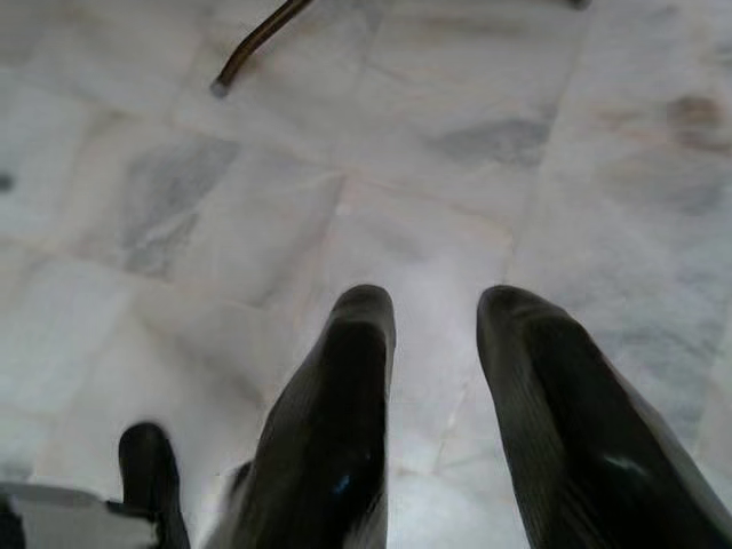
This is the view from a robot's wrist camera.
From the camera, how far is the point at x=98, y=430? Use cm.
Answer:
Approximately 64.1 centimetres.
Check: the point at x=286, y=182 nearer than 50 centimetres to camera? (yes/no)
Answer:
no
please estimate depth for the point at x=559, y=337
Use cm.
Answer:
Its depth is about 6.8 centimetres.
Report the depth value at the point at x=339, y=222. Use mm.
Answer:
Close to 709 millimetres.
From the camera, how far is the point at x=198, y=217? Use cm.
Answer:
71.6 centimetres or so.
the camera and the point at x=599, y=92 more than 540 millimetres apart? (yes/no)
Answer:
yes
